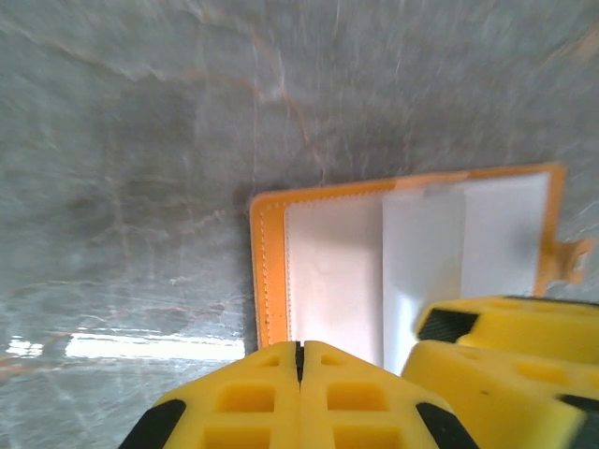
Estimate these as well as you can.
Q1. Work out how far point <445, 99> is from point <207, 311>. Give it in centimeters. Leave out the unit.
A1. 12.7

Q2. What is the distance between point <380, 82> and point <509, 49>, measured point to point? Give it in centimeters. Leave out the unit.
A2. 6.6

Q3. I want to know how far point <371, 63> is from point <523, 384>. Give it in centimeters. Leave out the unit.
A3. 11.2

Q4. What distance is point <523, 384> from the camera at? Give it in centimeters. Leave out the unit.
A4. 7.4

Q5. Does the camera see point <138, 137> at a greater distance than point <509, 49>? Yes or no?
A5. no

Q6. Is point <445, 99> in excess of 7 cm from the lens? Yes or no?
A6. yes

